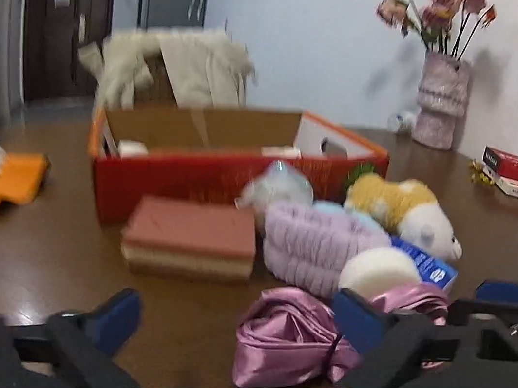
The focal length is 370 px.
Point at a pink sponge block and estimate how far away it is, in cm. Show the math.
Location: (191, 237)
Opposite edges: (121, 231), (255, 246)
Size in pixels = √((255 − 121)² + (246 − 231)²) = 135 px
Real size ≈ 10.1 cm
Distance = focal length × real size ÷ size in pixels = 370 × 10.1 ÷ 135 = 27.7 cm
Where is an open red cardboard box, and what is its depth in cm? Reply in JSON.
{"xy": [191, 176], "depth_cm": 32.6}
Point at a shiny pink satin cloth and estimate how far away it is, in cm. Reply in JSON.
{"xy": [283, 341], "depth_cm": 18.2}
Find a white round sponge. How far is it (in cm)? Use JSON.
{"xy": [378, 266], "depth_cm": 21.7}
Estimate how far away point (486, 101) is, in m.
0.722
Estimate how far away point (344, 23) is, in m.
1.211
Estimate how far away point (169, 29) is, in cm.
274.8
